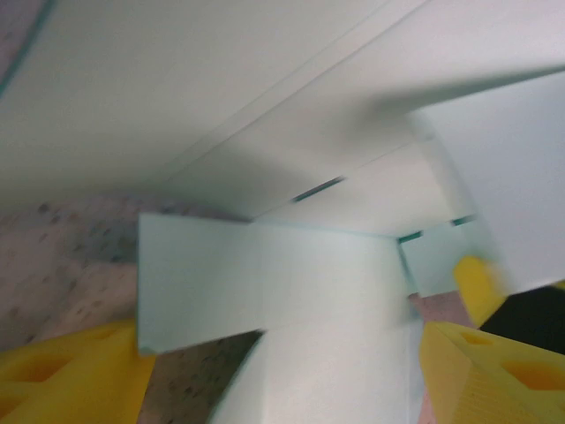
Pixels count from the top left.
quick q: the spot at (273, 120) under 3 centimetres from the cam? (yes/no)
no
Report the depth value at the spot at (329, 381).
15 centimetres
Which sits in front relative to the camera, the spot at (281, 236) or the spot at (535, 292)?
the spot at (281, 236)
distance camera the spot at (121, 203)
12 centimetres
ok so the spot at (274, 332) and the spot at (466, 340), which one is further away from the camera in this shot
the spot at (274, 332)
